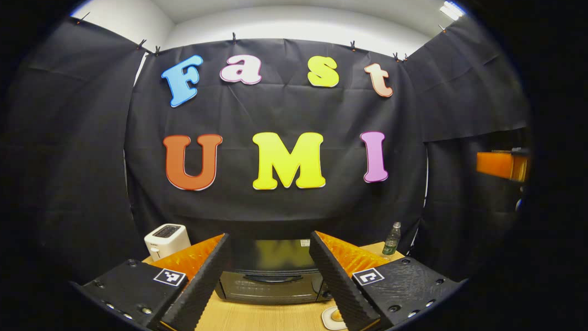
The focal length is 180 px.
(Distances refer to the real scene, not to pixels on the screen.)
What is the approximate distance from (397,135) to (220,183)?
945 millimetres

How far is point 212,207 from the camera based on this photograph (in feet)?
2.281

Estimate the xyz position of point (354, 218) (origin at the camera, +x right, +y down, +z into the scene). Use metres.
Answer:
(0.307, 0.296, 0.805)

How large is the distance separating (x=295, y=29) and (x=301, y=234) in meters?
1.397

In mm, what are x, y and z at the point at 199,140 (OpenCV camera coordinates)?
(-423, -123, 698)

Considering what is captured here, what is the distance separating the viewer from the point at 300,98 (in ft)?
2.609

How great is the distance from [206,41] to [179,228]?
124.3 cm

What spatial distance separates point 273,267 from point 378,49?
4.956 ft

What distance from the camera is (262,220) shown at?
2.387ft

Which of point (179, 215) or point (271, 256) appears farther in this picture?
point (179, 215)

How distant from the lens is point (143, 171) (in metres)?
0.612

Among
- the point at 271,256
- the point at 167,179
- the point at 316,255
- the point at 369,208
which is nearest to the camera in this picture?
the point at 316,255

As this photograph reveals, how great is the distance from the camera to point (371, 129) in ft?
2.712

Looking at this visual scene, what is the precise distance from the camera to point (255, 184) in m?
0.739

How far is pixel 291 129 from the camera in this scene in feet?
2.585

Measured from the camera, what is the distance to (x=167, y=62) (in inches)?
25.80

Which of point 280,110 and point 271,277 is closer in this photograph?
point 271,277

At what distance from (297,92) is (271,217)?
670 millimetres

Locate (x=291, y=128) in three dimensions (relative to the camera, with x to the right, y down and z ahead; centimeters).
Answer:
(-0.8, -19.0, 78.8)

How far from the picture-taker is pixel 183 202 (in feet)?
2.197

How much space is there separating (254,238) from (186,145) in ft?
1.883

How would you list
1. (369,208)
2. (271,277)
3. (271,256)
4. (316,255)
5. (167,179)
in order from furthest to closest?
(369,208)
(167,179)
(271,256)
(271,277)
(316,255)

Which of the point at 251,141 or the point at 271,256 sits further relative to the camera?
the point at 251,141
